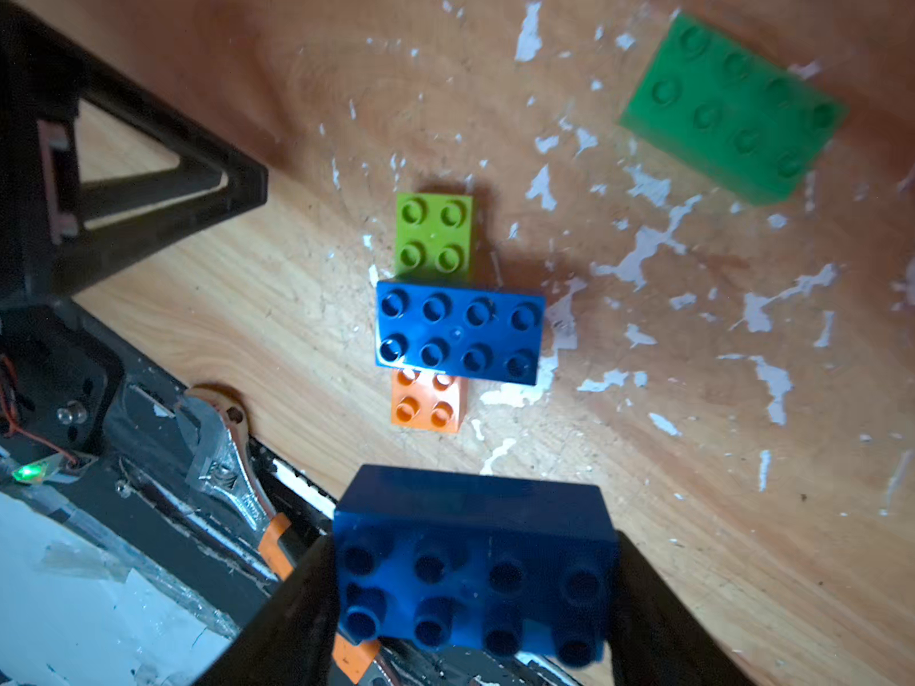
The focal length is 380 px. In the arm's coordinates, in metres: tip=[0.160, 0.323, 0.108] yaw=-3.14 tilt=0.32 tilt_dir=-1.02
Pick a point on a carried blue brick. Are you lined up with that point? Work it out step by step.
Carried blue brick: at (474, 535)
Going straight down, the gripper lands at: (477, 555)
Gap right in the image ≈ 0.001 m
Gap up in the image ≈ 0.011 m
Image right, in the arm's axes = (cos(yaw), sin(yaw)) = (cos(-3.14), sin(-3.14)) = (-1.000, -0.002)
Image up, in the arm's axes = (-sin(yaw), cos(yaw)) = (0.002, -1.000)
Move = gap right * image right + gap up * image up = 0.001 * (-1.000, -0.002) + 0.011 * (0.002, -1.000) = (-0.001, -0.011) m
Goal = tip + move = (0.160, 0.323) + (-0.001, -0.011) = (0.159, 0.312) m
Length of the move = sqrt((-0.001)^2 + (-0.011)^2) = 0.011 m
Lined up (within 0.02 m)? 0.011 < 0.02, so yes
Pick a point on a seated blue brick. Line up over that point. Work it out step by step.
Seated blue brick: at (457, 332)
Going straight down, the gripper lands at: (477, 555)
Gap right in the image ≈ -0.017 m
Gap up in the image ≈ 0.042 m
Image right, in the arm's axes = (cos(yaw), sin(yaw)) = (cos(-3.14), sin(-3.14)) = (-1.000, -0.002)
Image up, in the arm's axes = (-sin(yaw), cos(yaw)) = (0.002, -1.000)
Move = gap right * image right + gap up * image up = -0.017 * (-1.000, -0.002) + 0.042 * (0.002, -1.000) = (0.017, -0.042) m
Goal = tip + move = (0.160, 0.323) + (0.017, -0.042) = (0.177, 0.281) m
Length of the move = sqrt(0.017^2 + (-0.042)^2) = 0.045 m
Lined up already (within 0.02 m)? 0.045 >= 0.02, so no
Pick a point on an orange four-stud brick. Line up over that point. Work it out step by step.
Orange four-stud brick: at (429, 404)
Going straight down, the gripper lands at: (477, 555)
Gap right in the image ≈ -0.035 m
Gap up in the image ≈ 0.007 m
Image right, in the arm's axes = (cos(yaw), sin(yaw)) = (cos(-3.14), sin(-3.14)) = (-1.000, -0.002)
Image up, in the arm's axes = (-sin(yaw), cos(yaw)) = (0.002, -1.000)
Move = gap right * image right + gap up * image up = -0.035 * (-1.000, -0.002) + 0.007 * (0.002, -1.000) = (0.035, -0.007) m
Goal = tip + move = (0.160, 0.323) + (0.035, -0.007) = (0.195, 0.316) m
Length of the move = sqrt(0.035^2 + (-0.007)^2) = 0.036 m
Lined up already (within 0.02 m)? 0.036 >= 0.02, so no
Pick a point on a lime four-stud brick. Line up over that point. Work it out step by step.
Lime four-stud brick: at (434, 235)
Going straight down, the gripper lands at: (477, 555)
Gap right in the image ≈ -0.031 m
Gap up in the image ≈ 0.075 m
Image right, in the arm's axes = (cos(yaw), sin(yaw)) = (cos(-3.14), sin(-3.14)) = (-1.000, -0.002)
Image up, in the arm's axes = (-sin(yaw), cos(yaw)) = (0.002, -1.000)
Move = gap right * image right + gap up * image up = -0.031 * (-1.000, -0.002) + 0.075 * (0.002, -1.000) = (0.031, -0.075) m
Goal = tip + move = (0.160, 0.323) + (0.031, -0.075) = (0.191, 0.248) m
Length of the move = sqrt(0.031^2 + (-0.075)^2) = 0.081 m
Lined up already (within 0.02 m)? 0.081 >= 0.02, so no
